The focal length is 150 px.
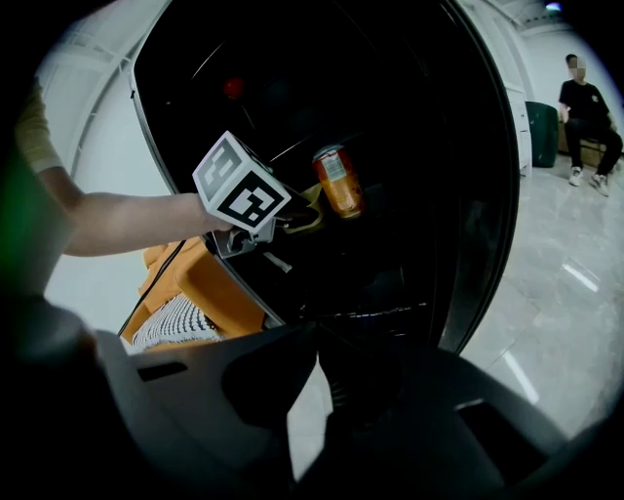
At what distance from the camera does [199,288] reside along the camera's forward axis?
1.317 feet

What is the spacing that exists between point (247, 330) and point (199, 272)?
28.6 cm

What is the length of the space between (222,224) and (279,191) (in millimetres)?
92

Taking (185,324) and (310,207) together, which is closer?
(310,207)

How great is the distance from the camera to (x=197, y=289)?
39.4cm

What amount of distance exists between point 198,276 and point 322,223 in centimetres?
44.1

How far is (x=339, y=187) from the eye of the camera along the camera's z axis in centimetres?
22.1

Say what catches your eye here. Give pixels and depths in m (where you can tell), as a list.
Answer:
- black fridge (409,146)
- can (337,182): 0.216 m
- person (585,107)

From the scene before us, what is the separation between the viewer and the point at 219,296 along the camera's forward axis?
461 mm

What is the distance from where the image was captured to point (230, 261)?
0.825 feet

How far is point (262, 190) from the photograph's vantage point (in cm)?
13.9

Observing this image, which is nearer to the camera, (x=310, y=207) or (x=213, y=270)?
(x=310, y=207)

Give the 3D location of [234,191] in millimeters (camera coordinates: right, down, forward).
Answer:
(-75, -54, 123)

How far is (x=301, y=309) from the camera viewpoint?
39.2cm

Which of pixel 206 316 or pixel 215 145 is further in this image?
pixel 206 316

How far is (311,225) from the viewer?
0.288 meters

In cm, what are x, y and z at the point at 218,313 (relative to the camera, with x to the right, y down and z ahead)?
(-33.8, 23.0, 44.3)

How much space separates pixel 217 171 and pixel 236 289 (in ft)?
1.708
